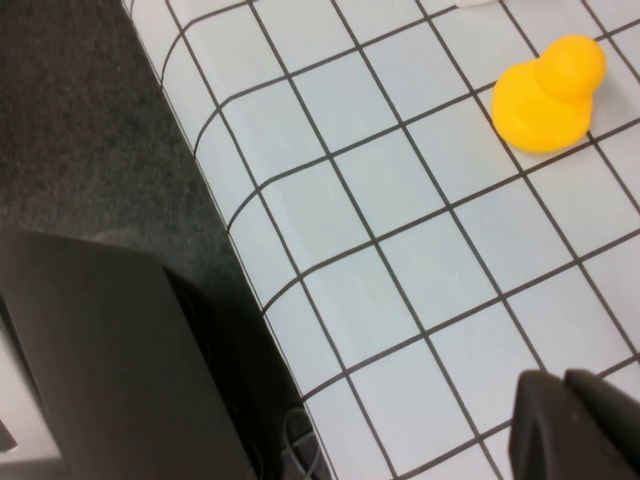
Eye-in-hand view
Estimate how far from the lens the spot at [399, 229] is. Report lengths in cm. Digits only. 33.9
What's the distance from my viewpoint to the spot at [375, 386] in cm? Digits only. 31.6
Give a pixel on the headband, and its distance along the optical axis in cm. Not found.
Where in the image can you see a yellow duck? [549, 95]
